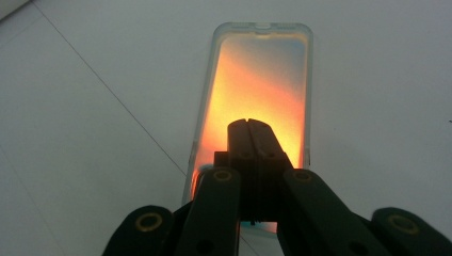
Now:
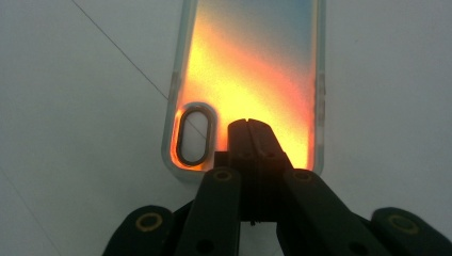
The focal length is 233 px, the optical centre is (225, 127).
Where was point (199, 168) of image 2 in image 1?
hidden
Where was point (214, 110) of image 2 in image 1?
hidden
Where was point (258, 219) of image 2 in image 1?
on the gripper
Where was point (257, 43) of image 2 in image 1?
hidden
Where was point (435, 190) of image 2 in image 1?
out of view
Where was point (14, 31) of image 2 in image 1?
[67, 117]
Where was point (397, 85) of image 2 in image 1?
[367, 167]
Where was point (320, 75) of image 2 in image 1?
[306, 158]
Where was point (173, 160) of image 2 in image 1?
hidden
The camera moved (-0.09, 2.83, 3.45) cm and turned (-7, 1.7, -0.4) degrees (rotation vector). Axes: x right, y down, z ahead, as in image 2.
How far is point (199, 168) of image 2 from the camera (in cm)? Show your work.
In image 1: hidden, so can't triangulate
Depth ≈ 11.5 cm
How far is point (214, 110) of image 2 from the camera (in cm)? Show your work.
In image 1: hidden, so can't triangulate
Depth ≈ 12.0 cm
